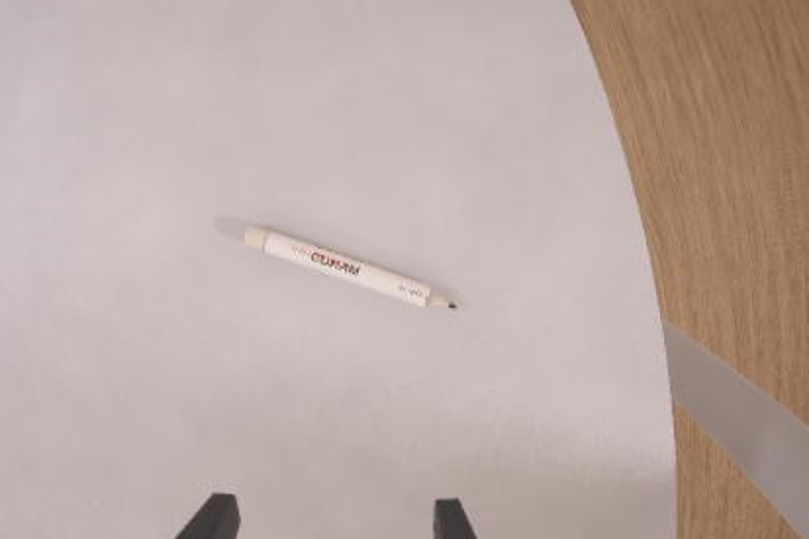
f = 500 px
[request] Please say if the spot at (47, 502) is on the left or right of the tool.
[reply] left
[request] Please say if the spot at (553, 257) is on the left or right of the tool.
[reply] right
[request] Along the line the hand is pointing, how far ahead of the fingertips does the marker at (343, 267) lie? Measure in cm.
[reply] 13.1 centimetres
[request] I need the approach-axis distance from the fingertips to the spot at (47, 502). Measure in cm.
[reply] 15.0 centimetres
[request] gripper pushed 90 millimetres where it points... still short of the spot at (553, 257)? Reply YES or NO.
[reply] YES
